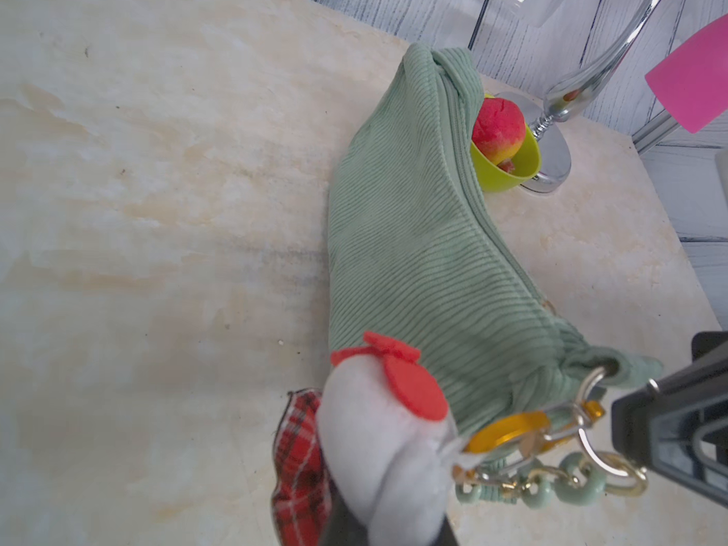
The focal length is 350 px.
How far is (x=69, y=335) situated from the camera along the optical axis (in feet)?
0.659

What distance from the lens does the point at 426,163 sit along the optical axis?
18.3 centimetres

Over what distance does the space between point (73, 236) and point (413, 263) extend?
21.2 centimetres

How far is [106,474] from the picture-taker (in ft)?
0.601

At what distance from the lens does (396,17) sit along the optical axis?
1.508ft

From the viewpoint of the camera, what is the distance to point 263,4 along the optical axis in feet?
1.260

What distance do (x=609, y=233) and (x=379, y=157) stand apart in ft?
1.375

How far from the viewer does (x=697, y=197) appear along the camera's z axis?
1.925 feet

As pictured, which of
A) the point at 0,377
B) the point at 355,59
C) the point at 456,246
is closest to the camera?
the point at 456,246

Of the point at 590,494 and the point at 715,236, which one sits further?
the point at 715,236

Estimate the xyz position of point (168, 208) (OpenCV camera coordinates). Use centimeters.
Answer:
(-13.8, -4.2, 25.2)

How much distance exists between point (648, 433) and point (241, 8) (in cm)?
45.2

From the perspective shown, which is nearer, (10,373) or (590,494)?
(590,494)

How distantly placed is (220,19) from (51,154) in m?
0.203

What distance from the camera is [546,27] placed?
496mm

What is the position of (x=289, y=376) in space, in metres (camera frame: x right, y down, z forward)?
(-0.050, 0.067, 0.238)

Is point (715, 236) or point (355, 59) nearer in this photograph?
point (355, 59)

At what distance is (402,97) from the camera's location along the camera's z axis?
0.784 ft

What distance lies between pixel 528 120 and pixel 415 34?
0.619ft

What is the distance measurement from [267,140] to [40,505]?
0.265m

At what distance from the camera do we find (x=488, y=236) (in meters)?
0.147

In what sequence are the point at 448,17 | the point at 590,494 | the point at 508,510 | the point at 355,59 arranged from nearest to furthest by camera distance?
the point at 590,494 < the point at 508,510 < the point at 355,59 < the point at 448,17

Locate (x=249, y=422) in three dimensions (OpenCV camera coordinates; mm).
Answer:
(-71, 88, 218)
